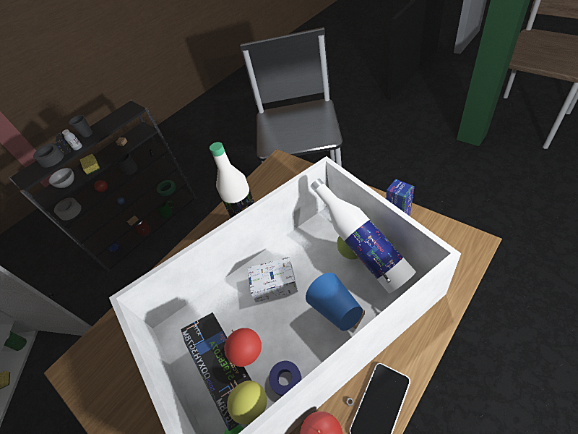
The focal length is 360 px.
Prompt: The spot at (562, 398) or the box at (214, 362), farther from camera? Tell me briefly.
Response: The more distant is the spot at (562, 398).

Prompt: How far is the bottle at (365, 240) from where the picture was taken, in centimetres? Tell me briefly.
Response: Close to 77.9 cm.

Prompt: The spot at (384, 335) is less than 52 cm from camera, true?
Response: Nope

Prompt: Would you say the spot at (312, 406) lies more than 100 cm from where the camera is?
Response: Nope

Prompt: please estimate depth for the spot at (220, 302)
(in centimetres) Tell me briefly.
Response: About 89.6 cm.

